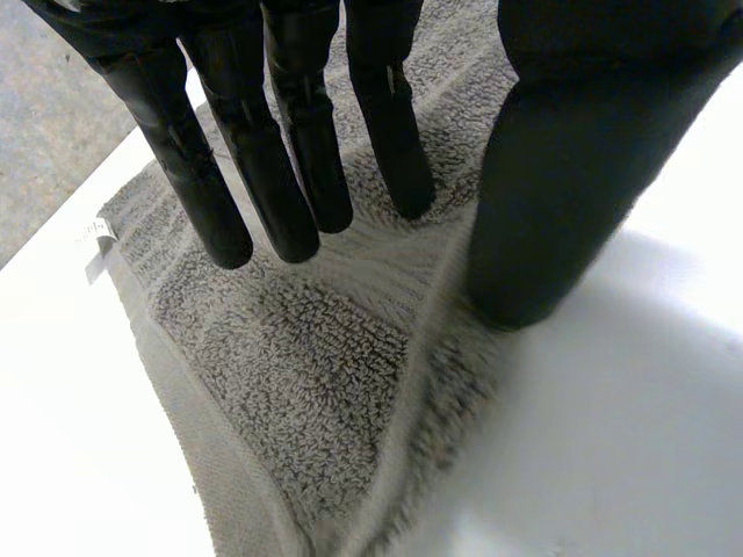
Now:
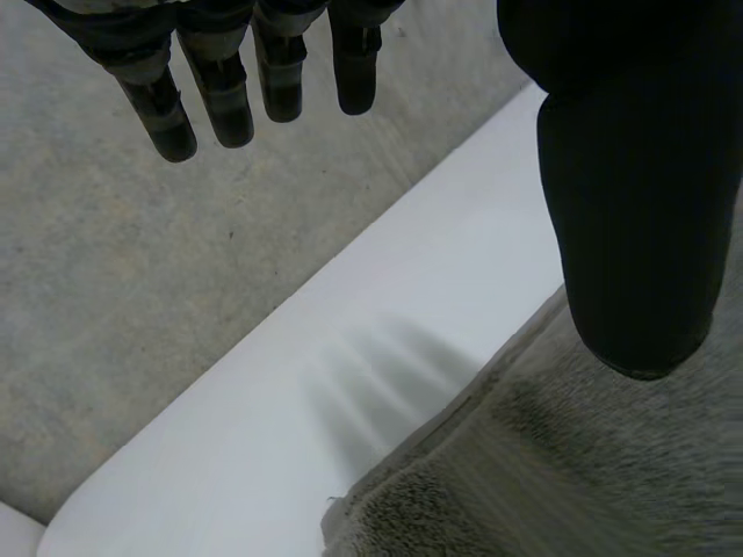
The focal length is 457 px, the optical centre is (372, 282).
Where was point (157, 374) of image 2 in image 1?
[22, 198]
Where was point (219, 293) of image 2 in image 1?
[69, 117]
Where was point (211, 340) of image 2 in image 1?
[71, 165]
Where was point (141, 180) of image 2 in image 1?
out of view
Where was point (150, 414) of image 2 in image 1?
[25, 237]
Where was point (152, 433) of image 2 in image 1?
[29, 248]
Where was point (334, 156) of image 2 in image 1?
out of view
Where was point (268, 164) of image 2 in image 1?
out of view
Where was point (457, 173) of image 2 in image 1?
out of view
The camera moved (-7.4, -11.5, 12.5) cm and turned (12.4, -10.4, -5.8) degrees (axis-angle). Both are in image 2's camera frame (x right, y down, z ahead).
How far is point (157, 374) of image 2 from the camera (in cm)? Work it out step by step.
In image 1: (22, 198)
Lens distortion: small
Corrected for the turn = (22, 198) rotated by (-12.4, 10.4, 5.8) degrees = (148, 275)
Shift in y = 275 - 374 = -99 px
Pixels from centre = 275 - 282 = -7 px
Depth = (focal length × move down - pixels from centre × move ahead) / shift = (457 × (-11.5) - (-7) × 12.5) / (-99) = (-5255.5 - (-87.5)) / (-99) = -5168 / (-99) = 52.2 cm
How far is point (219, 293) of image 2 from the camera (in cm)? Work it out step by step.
In image 1: (69, 117)
Lens distortion: small
Corrected for the turn = (69, 117) rotated by (-12.4, 10.4, 5.8) degrees = (199, 210)
Shift in y = 210 - 293 = -83 px
Pixels from centre = 210 - 282 = -72 px
Depth = (focal length × move down - pixels from centre × move ahead) / shift = (457 × (-11.5) - (-72) × 12.5) / (-83) = (-5255.5 - (-900)) / (-83) = -4355.5 / (-83) = 52.5 cm
